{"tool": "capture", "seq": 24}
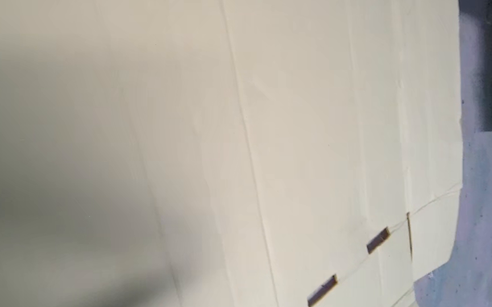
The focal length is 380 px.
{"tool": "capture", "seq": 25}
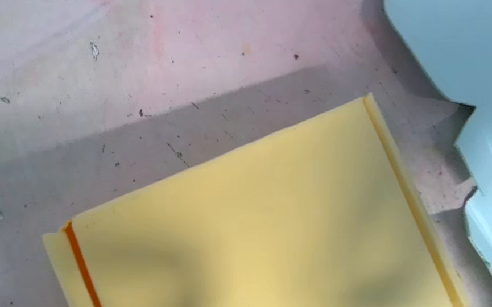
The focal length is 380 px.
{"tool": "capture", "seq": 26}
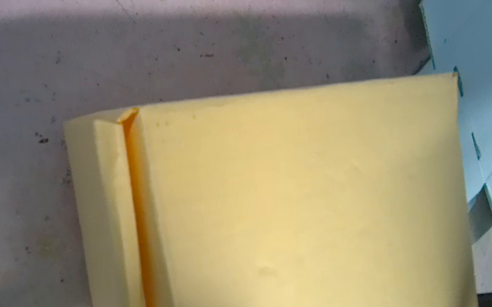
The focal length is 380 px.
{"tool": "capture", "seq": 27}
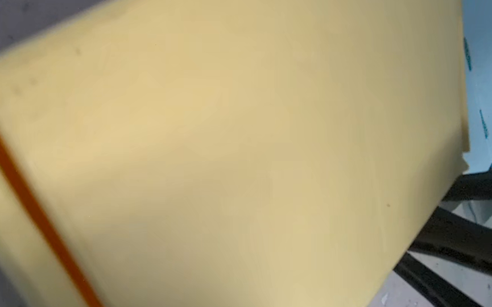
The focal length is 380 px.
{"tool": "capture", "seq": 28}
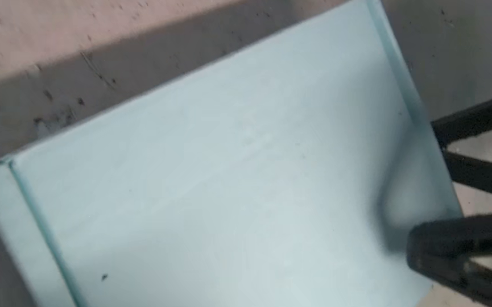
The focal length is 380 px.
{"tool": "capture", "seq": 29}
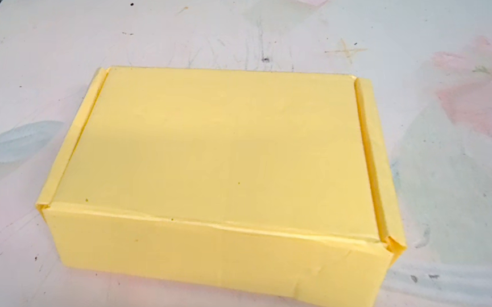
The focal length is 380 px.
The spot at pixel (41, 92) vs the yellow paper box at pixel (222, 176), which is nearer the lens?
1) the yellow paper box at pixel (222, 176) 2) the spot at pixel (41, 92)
1
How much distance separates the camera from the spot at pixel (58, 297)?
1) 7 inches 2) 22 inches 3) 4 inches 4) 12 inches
1
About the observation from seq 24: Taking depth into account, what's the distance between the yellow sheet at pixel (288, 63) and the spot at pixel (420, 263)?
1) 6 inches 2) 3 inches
1
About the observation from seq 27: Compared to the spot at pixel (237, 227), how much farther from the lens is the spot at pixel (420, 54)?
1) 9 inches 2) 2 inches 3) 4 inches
2
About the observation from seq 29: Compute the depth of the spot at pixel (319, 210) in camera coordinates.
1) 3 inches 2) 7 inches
2
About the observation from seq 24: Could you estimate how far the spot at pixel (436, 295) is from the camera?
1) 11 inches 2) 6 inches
1
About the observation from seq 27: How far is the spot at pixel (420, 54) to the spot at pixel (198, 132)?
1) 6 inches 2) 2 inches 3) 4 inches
3
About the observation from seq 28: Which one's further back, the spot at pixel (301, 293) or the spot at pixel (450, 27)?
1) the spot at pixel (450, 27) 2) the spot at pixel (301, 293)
1
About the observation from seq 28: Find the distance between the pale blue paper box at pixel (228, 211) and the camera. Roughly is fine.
4 inches
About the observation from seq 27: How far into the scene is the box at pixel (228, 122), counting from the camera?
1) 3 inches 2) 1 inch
1
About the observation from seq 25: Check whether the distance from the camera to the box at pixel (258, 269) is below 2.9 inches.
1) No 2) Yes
1
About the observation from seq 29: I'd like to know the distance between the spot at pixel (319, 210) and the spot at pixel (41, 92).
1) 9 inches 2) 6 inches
1
